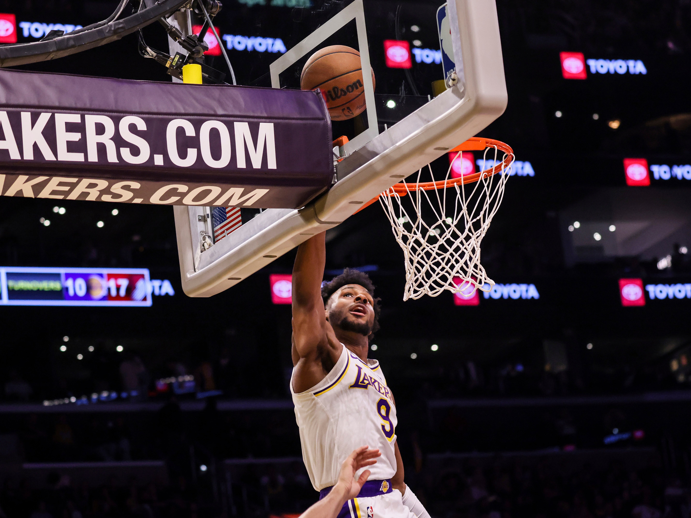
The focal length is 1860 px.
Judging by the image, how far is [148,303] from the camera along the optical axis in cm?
3162

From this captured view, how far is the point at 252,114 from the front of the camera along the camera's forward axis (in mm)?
5557

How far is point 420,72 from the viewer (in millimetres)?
5454

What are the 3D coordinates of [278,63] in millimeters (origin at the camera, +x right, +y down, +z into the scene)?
(-242, -704, 6667)

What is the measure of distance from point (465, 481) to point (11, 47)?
22276 mm

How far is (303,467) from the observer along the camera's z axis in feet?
91.1

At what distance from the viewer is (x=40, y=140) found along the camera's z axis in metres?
5.13

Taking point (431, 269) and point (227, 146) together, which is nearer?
point (227, 146)

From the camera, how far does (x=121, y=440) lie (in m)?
27.6

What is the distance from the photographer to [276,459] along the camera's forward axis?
93.6ft

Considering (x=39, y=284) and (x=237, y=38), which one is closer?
(x=237, y=38)

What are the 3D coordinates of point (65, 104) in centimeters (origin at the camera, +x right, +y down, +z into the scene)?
(-78, -43, 520)

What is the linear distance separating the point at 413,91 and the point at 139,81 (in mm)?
815

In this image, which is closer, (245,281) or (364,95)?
(364,95)

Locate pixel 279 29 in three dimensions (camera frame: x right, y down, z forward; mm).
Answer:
(-231, -805, 6515)

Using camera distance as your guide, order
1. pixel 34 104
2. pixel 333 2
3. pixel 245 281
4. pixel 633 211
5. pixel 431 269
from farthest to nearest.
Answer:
pixel 633 211 → pixel 245 281 → pixel 431 269 → pixel 333 2 → pixel 34 104

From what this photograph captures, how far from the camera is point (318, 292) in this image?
24.2 feet

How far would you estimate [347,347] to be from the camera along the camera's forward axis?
28.0 feet

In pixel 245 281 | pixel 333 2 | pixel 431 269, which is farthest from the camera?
pixel 245 281

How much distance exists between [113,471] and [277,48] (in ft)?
67.7

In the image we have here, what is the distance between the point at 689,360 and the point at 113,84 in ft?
140

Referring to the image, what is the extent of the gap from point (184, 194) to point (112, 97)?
0.45 meters

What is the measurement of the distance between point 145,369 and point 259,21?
25.2m
